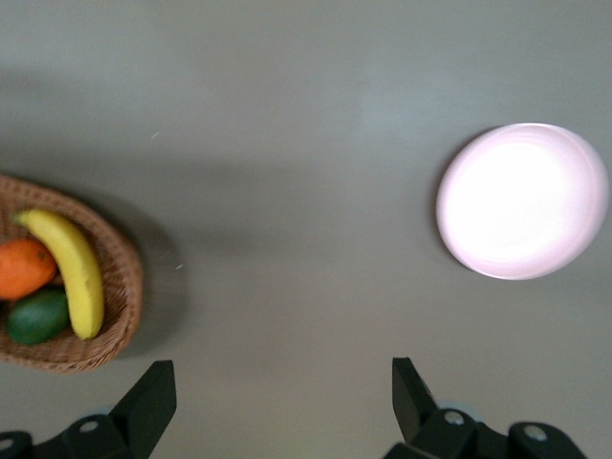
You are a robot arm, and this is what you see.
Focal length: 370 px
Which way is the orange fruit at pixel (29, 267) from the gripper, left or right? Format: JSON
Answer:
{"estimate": "left"}
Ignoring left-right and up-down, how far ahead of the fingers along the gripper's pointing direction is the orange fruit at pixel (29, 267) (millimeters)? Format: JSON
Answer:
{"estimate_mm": 291}
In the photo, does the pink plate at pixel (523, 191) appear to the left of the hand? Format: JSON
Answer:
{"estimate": false}
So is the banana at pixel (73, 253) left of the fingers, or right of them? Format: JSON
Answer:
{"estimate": "left"}
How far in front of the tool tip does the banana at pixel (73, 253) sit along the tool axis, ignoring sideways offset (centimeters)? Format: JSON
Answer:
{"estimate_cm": 29.9}
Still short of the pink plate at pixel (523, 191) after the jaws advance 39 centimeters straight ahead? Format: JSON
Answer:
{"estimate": false}
